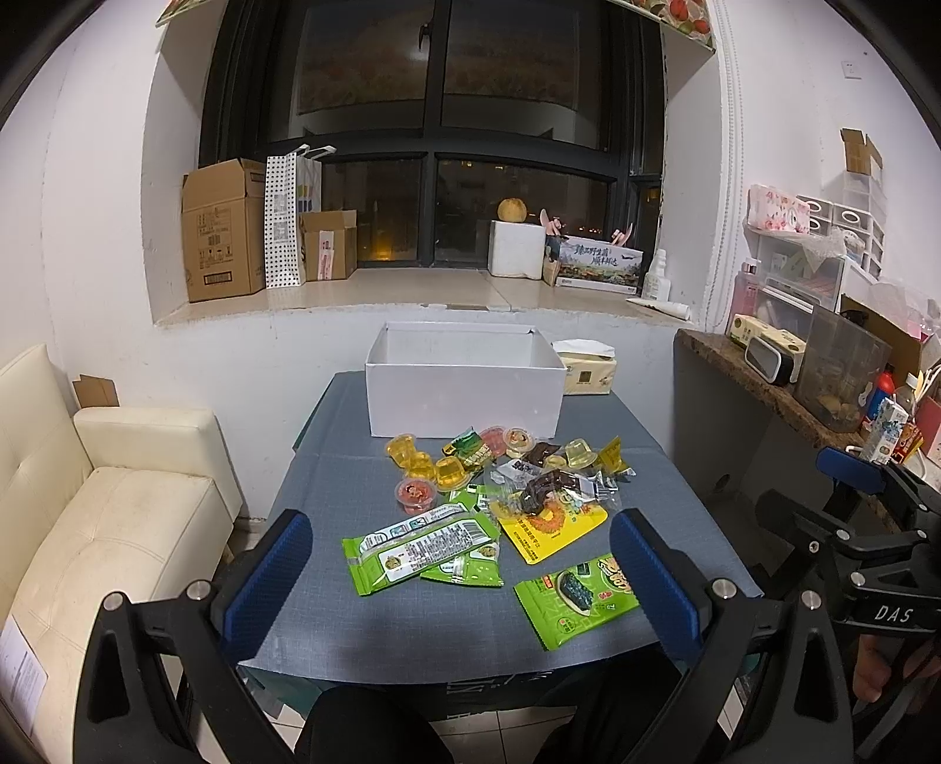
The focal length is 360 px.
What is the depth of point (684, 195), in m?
0.768
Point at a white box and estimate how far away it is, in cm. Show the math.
Position in the image: (436, 380)
Edge pixels: (366, 378), (564, 382)
Size in pixels = √((564 − 366)² + (382 − 378)²) = 198 px
Real size ≈ 27.4 cm
Depth = focal length × real size / size in pixels = 360 × 27.4 / 198 = 49.8 cm
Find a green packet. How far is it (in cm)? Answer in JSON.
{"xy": [566, 603], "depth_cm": 28.7}
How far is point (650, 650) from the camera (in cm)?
27.0
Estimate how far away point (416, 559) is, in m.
0.314
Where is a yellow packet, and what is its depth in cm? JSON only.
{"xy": [563, 520], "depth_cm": 38.2}
